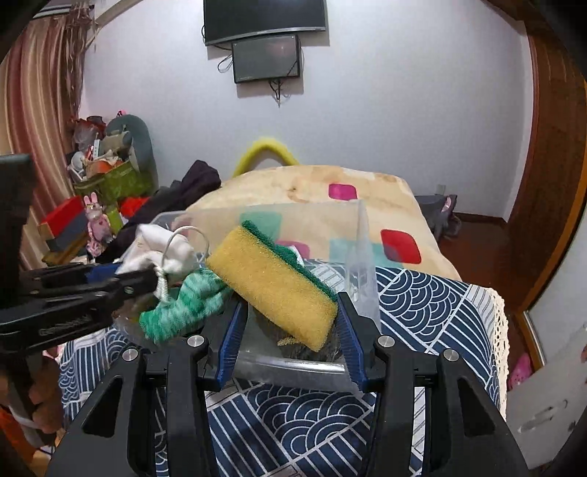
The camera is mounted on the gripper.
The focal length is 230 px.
the surface at (x=155, y=144) z distance from camera - 138.5 cm
front-most of the surface at (x=339, y=73), the surface at (x=157, y=244) - the surface at (x=157, y=244)
depth of the surface at (x=302, y=418) - 13.0 cm
direct distance the surface at (x=157, y=244)–the surface at (x=339, y=73) - 139.0 cm
direct distance the surface at (x=302, y=418)–the surface at (x=435, y=110) - 164.0 cm
viewer distance to the surface at (x=435, y=110) - 103.8 cm
the surface at (x=409, y=117) camera distance - 111.5 cm
